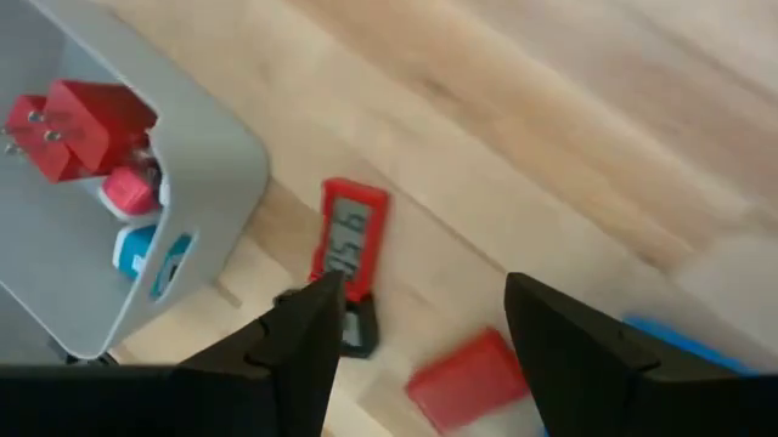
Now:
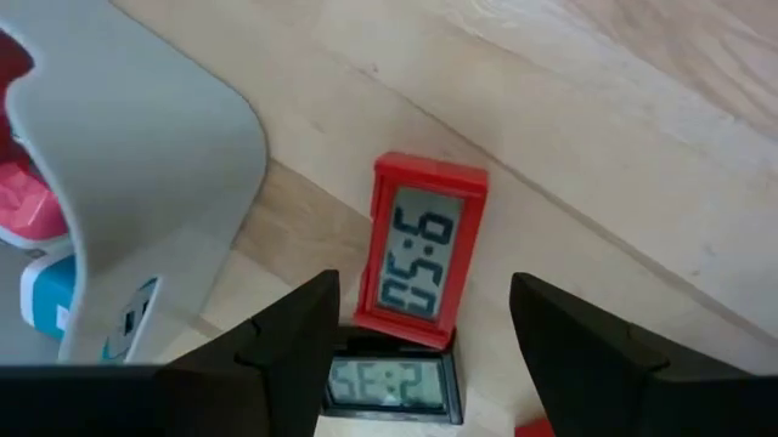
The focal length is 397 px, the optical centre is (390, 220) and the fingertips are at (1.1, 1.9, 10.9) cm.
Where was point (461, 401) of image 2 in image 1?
[372, 343]
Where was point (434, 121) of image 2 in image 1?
[365, 162]
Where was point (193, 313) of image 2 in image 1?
[213, 276]
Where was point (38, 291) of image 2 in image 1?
[125, 245]
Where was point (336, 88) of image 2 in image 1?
[311, 138]
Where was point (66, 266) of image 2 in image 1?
[147, 231]
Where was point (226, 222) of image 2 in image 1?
[239, 212]
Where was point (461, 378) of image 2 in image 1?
[375, 329]
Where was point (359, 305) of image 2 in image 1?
[311, 271]
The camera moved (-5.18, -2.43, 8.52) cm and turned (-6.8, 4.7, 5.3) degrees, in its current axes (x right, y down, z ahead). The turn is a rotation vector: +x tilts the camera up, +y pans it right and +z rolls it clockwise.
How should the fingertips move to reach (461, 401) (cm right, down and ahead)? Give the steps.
In image 1: (372, 343)
Lens distortion: small
Without the rotation = (372, 343) rotated by (6.8, -4.7, -5.3) degrees = (349, 296)
Parallax in x = 349 - 461 = -112 px
Pixels from centre = 349 - 390 = -41 px
Depth = (focal length * move right - pixels from centre * move ahead) / parallax = (397 * (-5.18) - (-41) * 8.52) / (-112) = (-2056.46 - (-349.32)) / (-112) = -1707.14 / (-112) = 15.2 cm
Right of the camera = (x - centre x) * depth / focal length = (461 - 390) * 15.2 / 397 = 2.7 cm
Down from the camera = (y - centre y) * depth / focal length = (401 - 220) * 15.2 / 397 = 6.9 cm
Offset = (right, down, depth) - fingertips = (2.7, 6.9, 15.2) - (1.1, 1.9, 10.9) = (1.6, 5.0, 4.3) cm
Between the fingers? no
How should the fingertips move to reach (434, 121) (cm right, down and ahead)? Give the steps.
In image 1: (365, 162)
Lens distortion: small
Without the rotation = (365, 162) rotated by (6.8, -4.7, -5.3) degrees = (323, 116)
Parallax in x = 323 - 434 = -111 px
Pixels from centre = 323 - 390 = -67 px
Depth = (focal length * move right - pixels from centre * move ahead) / parallax = (397 * (-5.18) - (-67) * 8.52) / (-111) = (-2056.46 - (-570.84)) / (-111) = -1485.62 / (-111) = 13.4 cm
Right of the camera = (x - centre x) * depth / focal length = (434 - 390) * 13.4 / 397 = 1.5 cm
Down from the camera = (y - centre y) * depth / focal length = (121 - 220) * 13.4 / 397 = -3.3 cm
Offset = (right, down, depth) - fingertips = (1.5, -3.3, 13.4) - (1.1, 1.9, 10.9) = (0.4, -5.2, 2.5) cm
Between the fingers? no
